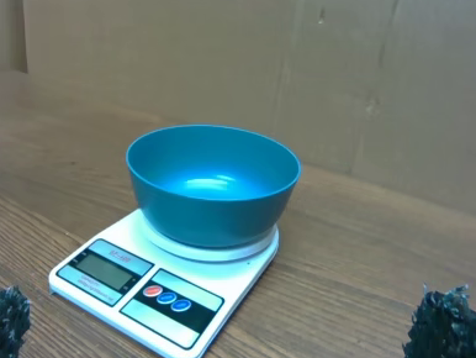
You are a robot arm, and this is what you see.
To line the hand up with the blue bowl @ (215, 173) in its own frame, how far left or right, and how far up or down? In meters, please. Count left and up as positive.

(+0.012, -0.131)

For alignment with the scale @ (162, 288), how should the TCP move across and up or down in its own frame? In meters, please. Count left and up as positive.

(+0.053, -0.163)

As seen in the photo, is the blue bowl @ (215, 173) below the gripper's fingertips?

no

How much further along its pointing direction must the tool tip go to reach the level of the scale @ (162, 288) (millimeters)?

191

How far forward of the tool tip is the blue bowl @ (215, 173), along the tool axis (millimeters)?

348

